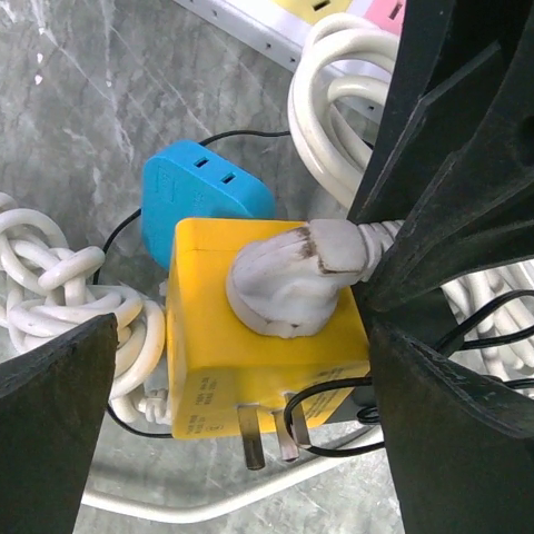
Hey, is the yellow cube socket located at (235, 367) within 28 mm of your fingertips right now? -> yes
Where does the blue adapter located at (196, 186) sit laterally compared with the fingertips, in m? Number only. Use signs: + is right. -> -0.020
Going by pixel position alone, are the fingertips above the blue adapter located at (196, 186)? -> no
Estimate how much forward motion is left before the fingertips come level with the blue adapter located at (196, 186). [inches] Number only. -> 2.3
